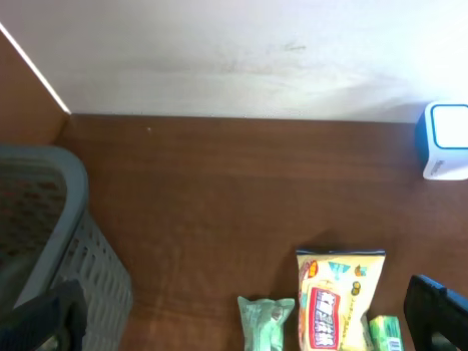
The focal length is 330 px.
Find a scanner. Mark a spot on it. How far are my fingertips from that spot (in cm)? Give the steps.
Where the fingertips would meet: pixel (244, 295), depth ~ 9.5 cm
Scanner: pixel (451, 140), depth ~ 56.4 cm
Forward = object depth - fingertip depth = 56.4 - 9.5 = 46.9 cm
Right of the fingertips ~ 35.6 cm
Down from the fingertips ~ -10.2 cm
Distance = sqrt(forward**2 + right**2 + down**2) = sqrt(46.9**2 + 35.6**2 + (-10.2)**2) = 59.8 cm
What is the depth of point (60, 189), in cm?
35.6
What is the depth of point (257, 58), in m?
0.604
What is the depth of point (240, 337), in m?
0.477
